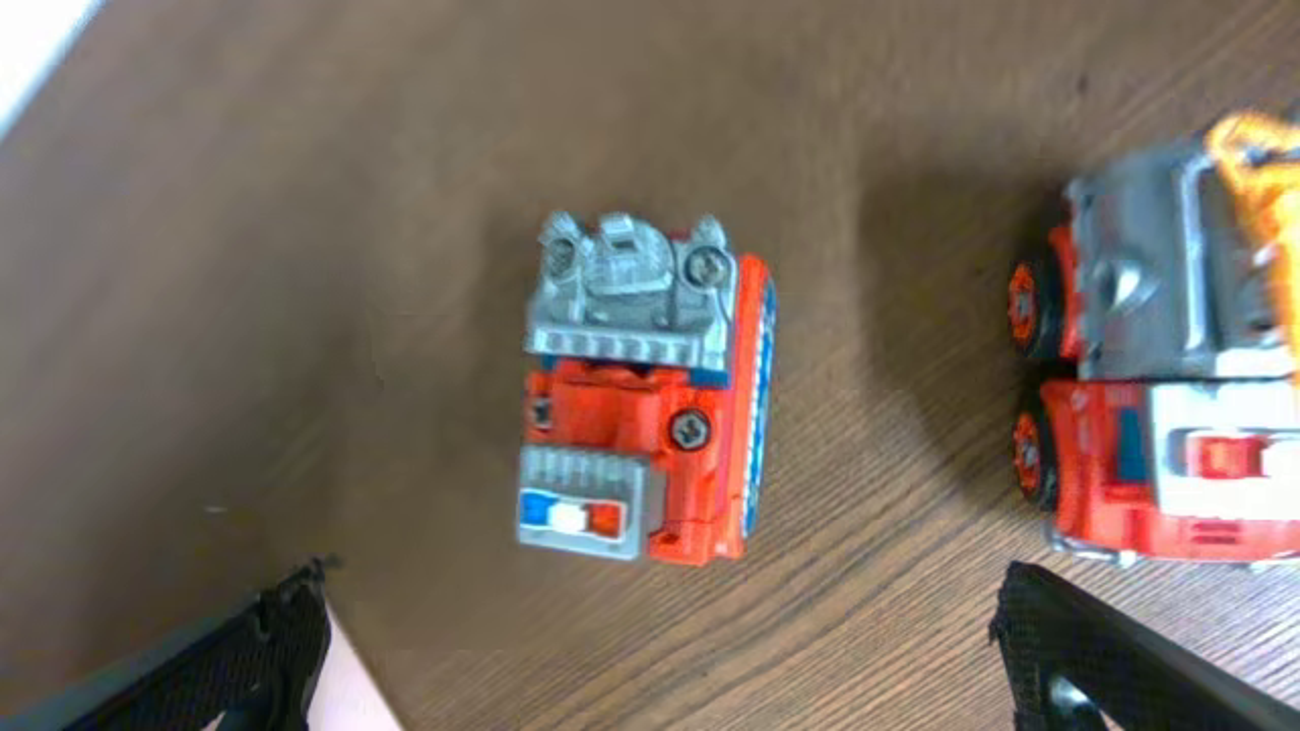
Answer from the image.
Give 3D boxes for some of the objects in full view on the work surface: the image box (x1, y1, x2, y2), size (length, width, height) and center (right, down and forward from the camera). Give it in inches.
red toy truck: [516, 213, 776, 564], [3.5, 2.5, 3.4], [0.0, 0.2, 7.5] in

